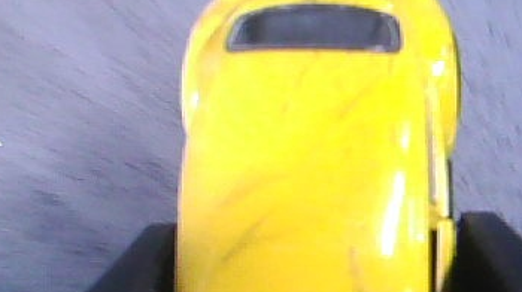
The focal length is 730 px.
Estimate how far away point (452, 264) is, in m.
0.106
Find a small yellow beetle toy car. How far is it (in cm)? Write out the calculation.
Position in the image: (321, 73)
Opposite edges: (179, 204), (449, 204)
Size in pixels = 449 - 179 = 270 px
Actual size ~ 3.7 cm
Depth = focal length * actual size / size in pixels = 730 * 3.7 / 270 = 10.0 cm
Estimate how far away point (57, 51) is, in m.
0.376
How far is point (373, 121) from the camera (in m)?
0.098
